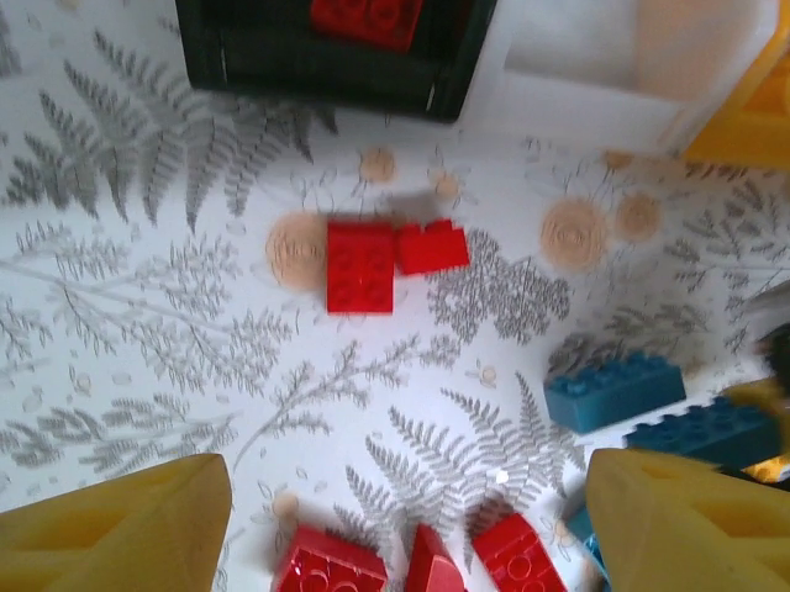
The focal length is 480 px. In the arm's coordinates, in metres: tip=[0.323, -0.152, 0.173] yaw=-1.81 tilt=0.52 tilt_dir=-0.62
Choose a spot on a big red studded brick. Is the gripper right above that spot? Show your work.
Big red studded brick: pixel (361, 265)
Going straight down, the gripper lands at: (343, 373)
Gap right in the picture ≈ 0.007 m
Gap up in the picture ≈ 0.054 m
Picture right, in the arm's axes = (cos(yaw), sin(yaw)) = (cos(-1.81), sin(-1.81)) = (-0.237, -0.972)
Picture up, in the arm's axes = (-sin(yaw), cos(yaw)) = (0.972, -0.237)
Move = gap right * picture right + gap up * picture up = 0.007 * (-0.237, -0.972) + 0.054 * (0.972, -0.237) = (0.051, -0.020) m
New position = tip + move = (0.323, -0.152) + (0.051, -0.020) = (0.374, -0.172) m
Distance to move = sqrt(0.051^2 + (-0.020)^2) = 0.055 m
Lined up (within 0.02 m)? 0.055 >= 0.02, so no
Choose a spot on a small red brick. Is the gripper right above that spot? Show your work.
Small red brick: pixel (432, 247)
Going straight down, the gripper lands at: (343, 373)
Gap right in the picture ≈ 0.040 m
Gap up in the picture ≈ 0.061 m
Picture right, in the arm's axes = (cos(yaw), sin(yaw)) = (cos(-1.81), sin(-1.81)) = (-0.237, -0.972)
Picture up, in the arm's axes = (-sin(yaw), cos(yaw)) = (0.972, -0.237)
Move = gap right * picture right + gap up * picture up = 0.040 * (-0.237, -0.972) + 0.061 * (0.972, -0.237) = (0.050, -0.053) m
New position = tip + move = (0.323, -0.152) + (0.050, -0.053) = (0.373, -0.205) m
Distance to move = sqrt(0.050^2 + (-0.053)^2) = 0.073 m
Lined up (within 0.02 m)? 0.073 >= 0.02, so no
